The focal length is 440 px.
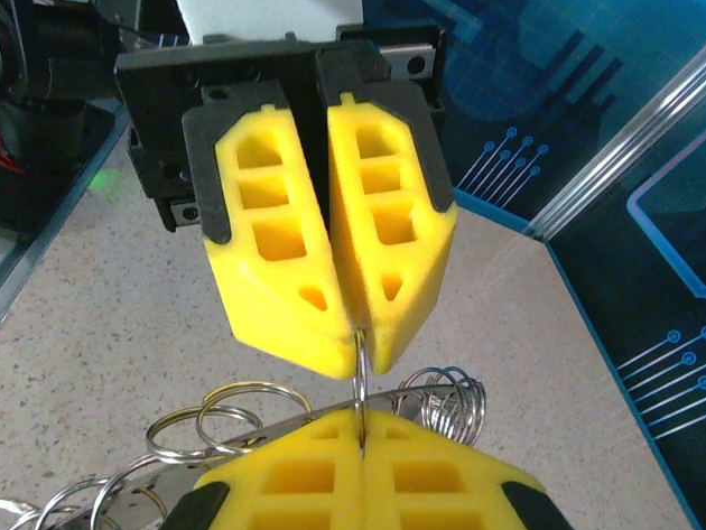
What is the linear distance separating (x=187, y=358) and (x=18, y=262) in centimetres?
14.2

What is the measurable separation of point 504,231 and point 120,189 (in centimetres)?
61.6

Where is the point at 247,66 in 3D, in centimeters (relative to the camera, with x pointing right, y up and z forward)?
(-2.8, 5.3, 11.8)

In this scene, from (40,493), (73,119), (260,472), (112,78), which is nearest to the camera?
(260,472)

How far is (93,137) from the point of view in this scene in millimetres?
433

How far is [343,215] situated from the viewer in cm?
10.4

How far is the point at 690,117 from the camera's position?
0.702 meters

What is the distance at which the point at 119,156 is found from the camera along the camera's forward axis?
17.58 inches

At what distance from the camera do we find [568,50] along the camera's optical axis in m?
0.666

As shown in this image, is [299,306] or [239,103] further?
[239,103]

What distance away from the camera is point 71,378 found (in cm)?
28.9

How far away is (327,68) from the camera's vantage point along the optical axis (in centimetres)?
11.7

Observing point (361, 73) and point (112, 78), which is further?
point (112, 78)

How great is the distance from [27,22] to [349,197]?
1.016 feet

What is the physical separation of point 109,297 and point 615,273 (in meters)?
0.743

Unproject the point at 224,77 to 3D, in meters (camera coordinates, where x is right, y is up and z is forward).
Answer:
(-0.035, 0.051, 0.119)

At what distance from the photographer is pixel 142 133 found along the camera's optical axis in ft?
0.407
